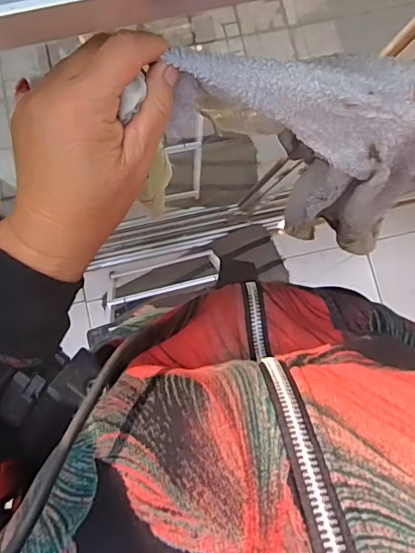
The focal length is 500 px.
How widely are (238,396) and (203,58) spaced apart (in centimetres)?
16.3

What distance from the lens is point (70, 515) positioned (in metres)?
0.21

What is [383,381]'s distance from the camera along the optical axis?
0.24m

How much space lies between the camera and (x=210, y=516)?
191 mm

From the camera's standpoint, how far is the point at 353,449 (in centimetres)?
20.3

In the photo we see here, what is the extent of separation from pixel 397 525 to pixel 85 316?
5.874 ft

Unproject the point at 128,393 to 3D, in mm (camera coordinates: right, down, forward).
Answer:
(-39, 55, 256)

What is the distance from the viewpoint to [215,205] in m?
2.00

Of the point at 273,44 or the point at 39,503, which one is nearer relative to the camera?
the point at 39,503

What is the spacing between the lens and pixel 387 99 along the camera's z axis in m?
0.26

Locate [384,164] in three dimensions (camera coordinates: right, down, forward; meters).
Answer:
(0.099, -0.065, 0.286)

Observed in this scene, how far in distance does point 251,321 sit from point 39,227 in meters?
0.14

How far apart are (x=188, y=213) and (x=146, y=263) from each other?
26.2cm

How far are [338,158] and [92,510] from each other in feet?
0.69

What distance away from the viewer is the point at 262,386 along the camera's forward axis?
23.4 centimetres

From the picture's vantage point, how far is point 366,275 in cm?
210.4

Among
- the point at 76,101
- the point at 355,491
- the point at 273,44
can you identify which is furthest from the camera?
the point at 273,44

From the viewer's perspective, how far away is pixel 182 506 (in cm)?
19.6

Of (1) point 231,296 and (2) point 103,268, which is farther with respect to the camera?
(2) point 103,268

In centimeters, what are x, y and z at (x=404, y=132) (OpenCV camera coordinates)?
(10.5, -7.9, 27.1)

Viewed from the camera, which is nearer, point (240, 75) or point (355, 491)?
point (355, 491)

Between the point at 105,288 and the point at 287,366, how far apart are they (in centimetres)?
167.6

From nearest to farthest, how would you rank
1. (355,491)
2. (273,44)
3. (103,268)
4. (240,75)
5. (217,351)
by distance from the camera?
(355,491)
(240,75)
(217,351)
(103,268)
(273,44)
